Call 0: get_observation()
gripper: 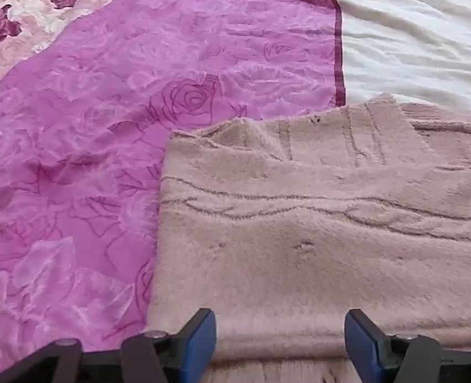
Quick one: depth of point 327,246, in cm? about 19.8 centimeters
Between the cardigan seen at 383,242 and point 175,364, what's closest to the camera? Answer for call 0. point 175,364
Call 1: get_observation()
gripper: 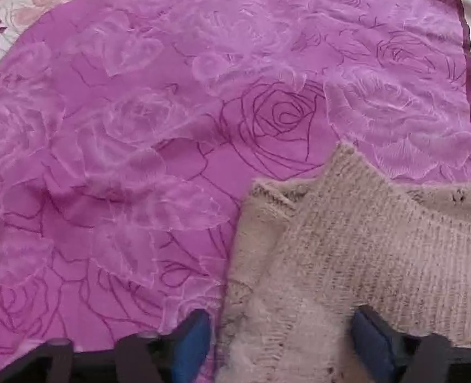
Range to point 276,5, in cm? about 36.9 centimeters
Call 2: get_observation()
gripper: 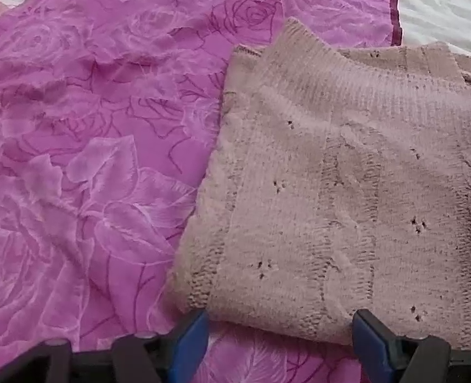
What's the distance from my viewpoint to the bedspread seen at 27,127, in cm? about 26.0 centimeters
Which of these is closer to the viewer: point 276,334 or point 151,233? point 276,334
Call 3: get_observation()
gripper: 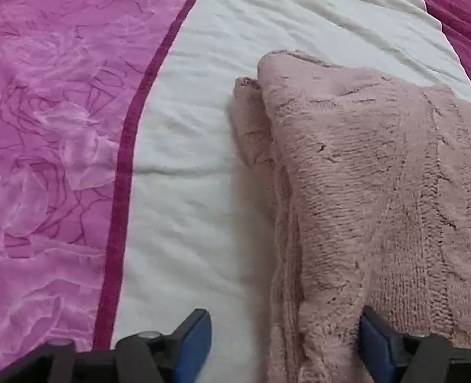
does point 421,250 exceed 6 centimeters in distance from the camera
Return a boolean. true
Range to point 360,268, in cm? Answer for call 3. about 13.4 centimeters
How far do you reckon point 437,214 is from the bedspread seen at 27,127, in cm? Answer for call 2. about 26.8 centimeters
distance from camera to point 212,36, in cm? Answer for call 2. about 31.6 centimeters
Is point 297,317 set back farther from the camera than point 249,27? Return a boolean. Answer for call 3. false
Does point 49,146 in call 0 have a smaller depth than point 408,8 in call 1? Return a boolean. true
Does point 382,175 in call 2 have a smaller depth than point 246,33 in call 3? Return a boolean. true
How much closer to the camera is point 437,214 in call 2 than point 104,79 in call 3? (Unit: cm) 5.9 centimeters
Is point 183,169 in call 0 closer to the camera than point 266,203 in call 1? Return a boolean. false
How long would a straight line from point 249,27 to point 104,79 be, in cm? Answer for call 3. about 14.1 centimeters
